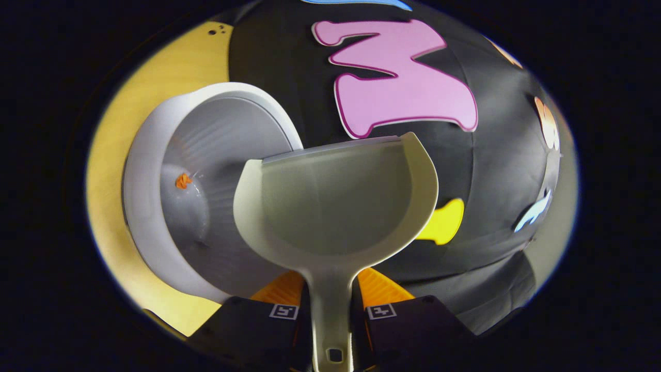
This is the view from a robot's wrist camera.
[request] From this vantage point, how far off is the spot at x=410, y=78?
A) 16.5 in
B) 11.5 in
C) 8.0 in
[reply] C
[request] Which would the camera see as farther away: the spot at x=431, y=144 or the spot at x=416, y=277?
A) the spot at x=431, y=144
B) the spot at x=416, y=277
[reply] B
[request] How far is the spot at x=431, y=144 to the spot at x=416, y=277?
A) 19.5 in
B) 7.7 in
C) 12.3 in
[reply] A
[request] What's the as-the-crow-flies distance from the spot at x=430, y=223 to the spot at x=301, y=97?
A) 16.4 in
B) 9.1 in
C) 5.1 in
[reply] A
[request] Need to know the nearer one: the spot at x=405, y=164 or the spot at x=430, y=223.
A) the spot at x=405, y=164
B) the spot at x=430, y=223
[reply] A
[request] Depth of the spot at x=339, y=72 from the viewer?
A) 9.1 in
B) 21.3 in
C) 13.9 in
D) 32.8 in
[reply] A
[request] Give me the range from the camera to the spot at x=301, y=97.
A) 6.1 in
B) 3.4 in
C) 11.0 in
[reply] C
